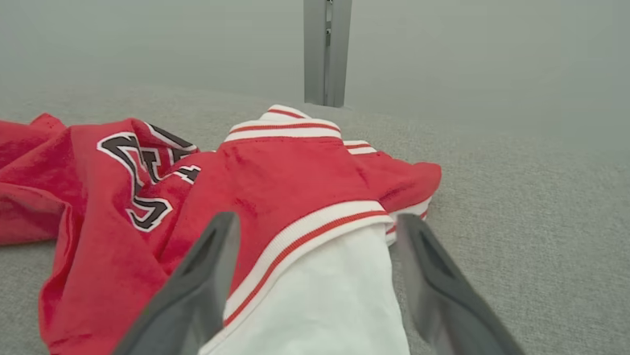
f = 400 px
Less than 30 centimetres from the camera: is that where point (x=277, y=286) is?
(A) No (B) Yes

(B)

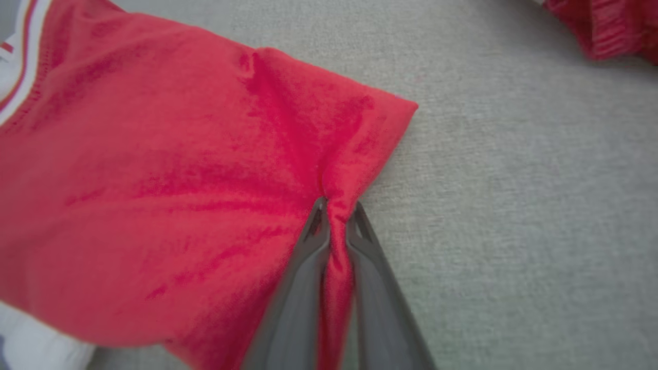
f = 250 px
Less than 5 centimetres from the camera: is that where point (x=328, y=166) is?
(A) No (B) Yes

(A)

